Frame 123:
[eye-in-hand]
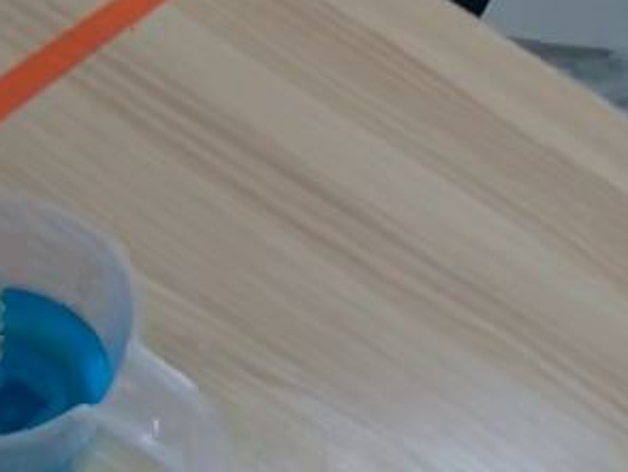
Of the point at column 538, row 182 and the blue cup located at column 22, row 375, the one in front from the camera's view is the blue cup located at column 22, row 375.
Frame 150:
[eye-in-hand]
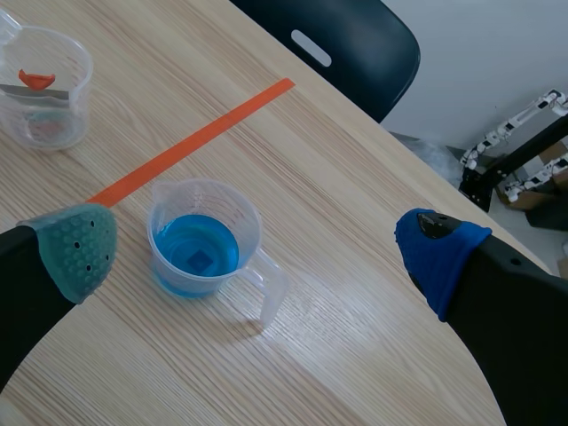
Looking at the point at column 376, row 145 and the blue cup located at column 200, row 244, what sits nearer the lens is the blue cup located at column 200, row 244.
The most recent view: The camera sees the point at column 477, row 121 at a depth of 160.8 cm.
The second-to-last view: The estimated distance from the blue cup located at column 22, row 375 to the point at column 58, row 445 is 6.1 cm.
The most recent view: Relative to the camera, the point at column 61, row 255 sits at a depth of 8.9 cm.
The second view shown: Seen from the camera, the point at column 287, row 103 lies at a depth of 52.4 cm.
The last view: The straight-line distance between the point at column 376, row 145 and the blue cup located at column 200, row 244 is 33.7 cm.
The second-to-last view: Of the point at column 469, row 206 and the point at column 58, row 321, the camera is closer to the point at column 58, row 321.
